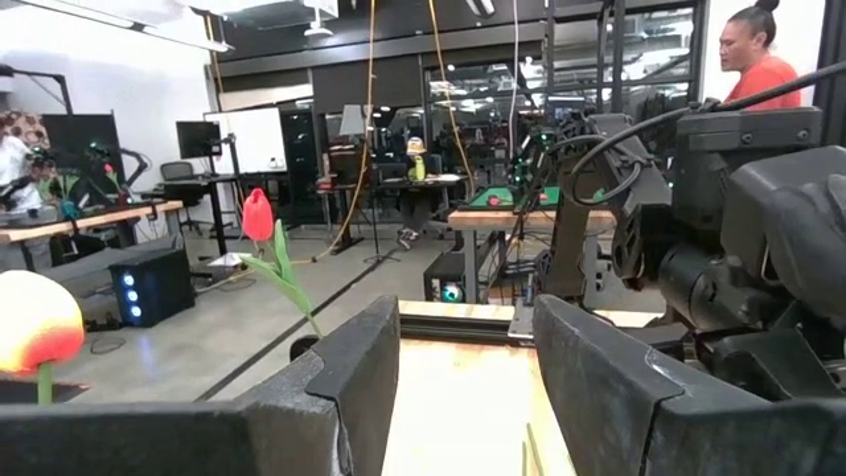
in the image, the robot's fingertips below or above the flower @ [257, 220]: below
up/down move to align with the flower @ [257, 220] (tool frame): down 7.0 cm
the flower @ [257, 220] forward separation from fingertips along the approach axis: 31.3 cm
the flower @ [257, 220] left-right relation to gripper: left
